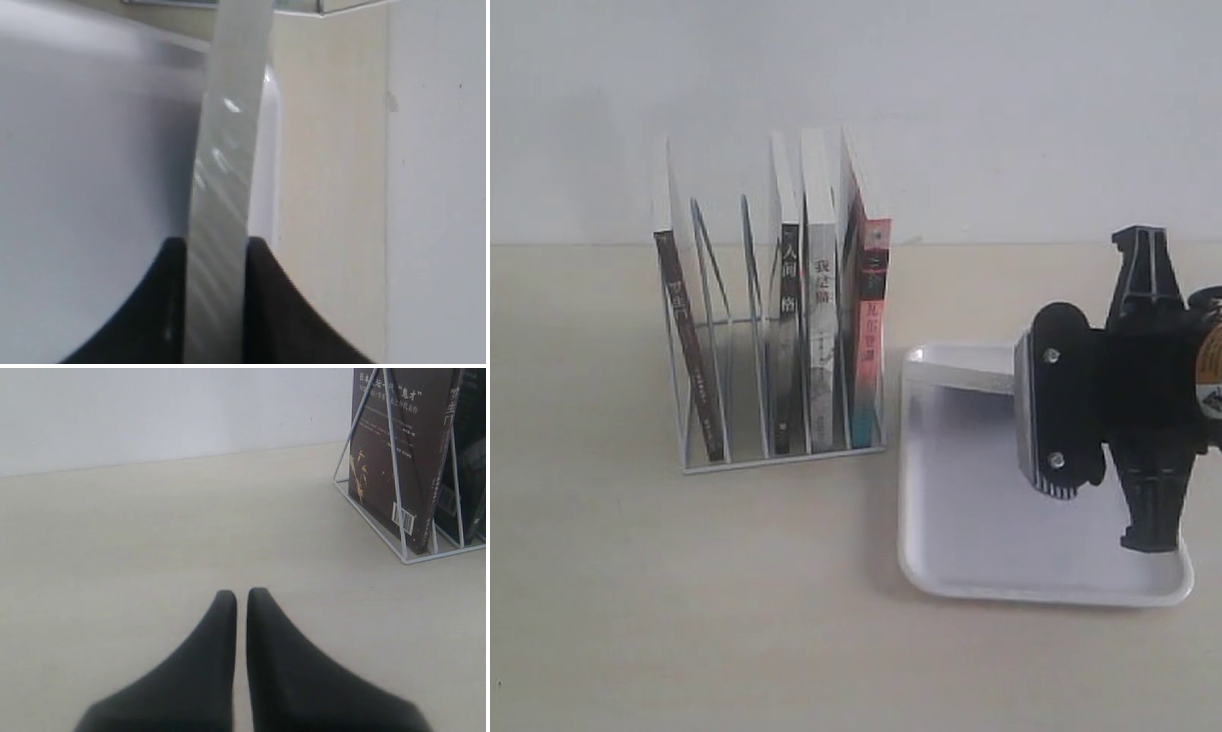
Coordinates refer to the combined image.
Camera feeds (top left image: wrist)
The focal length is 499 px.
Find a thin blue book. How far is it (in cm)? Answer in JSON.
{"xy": [224, 153], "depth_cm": 9.2}
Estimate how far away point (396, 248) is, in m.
0.485
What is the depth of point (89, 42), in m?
0.242
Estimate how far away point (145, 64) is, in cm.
26.9
